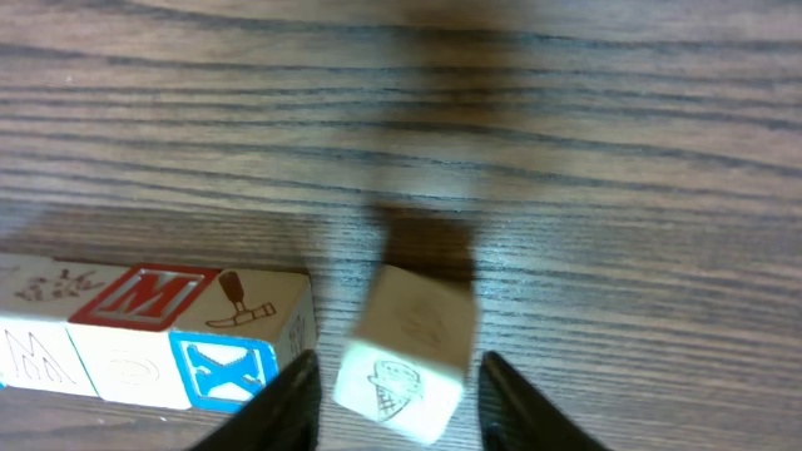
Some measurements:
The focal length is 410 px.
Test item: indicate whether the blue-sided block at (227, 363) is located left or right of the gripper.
Confirmed: left.

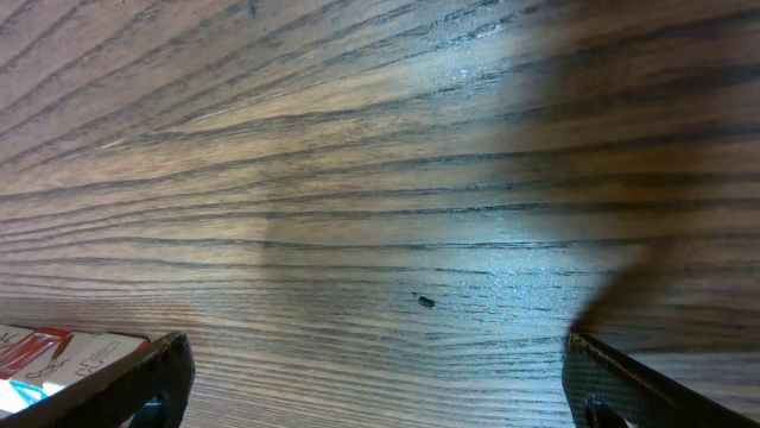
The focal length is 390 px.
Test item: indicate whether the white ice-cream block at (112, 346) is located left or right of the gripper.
Confirmed: left.

